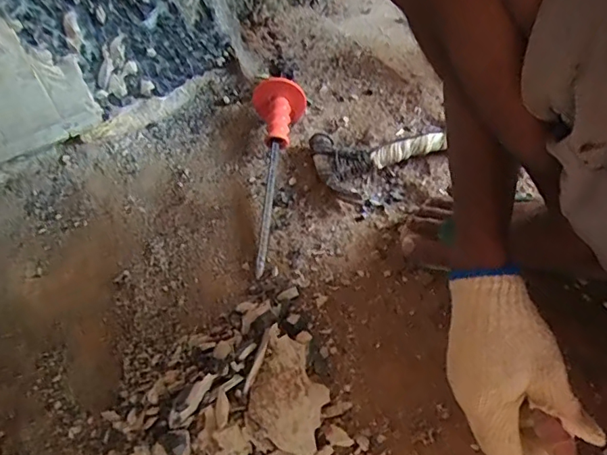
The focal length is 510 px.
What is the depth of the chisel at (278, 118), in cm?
71.7
